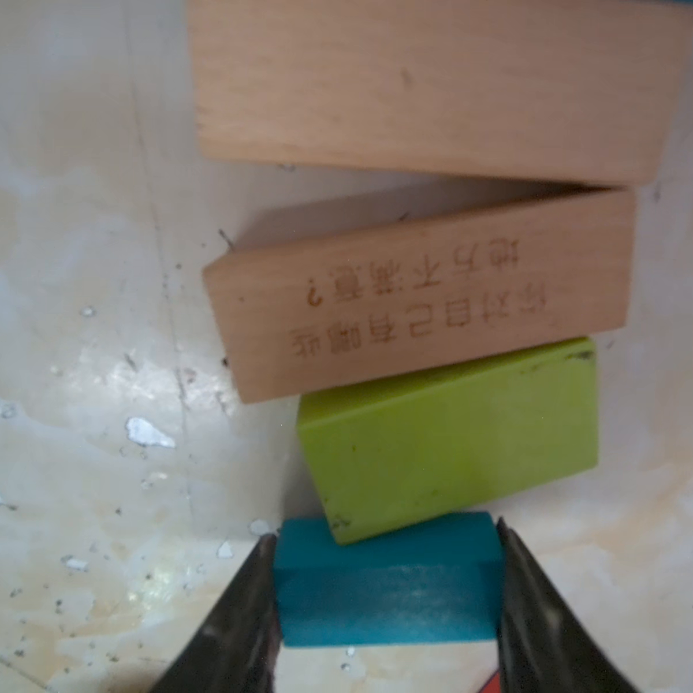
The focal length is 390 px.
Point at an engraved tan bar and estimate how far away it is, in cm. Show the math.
Pixel: (418, 301)
Edge pixels: (219, 331), (632, 252)
Span in the image = √((632 - 219)² + (331 - 252)²) = 420 px
Real span ≈ 7.6 cm
Distance = focal length · real span / span in the image = 390 · 7.6 / 420 = 7.1 cm
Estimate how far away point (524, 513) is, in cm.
10.9
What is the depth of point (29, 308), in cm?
7.6
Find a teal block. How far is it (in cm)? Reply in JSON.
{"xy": [385, 593], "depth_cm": 8.3}
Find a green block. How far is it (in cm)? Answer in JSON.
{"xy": [447, 438], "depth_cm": 8.1}
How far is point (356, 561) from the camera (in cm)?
8.2
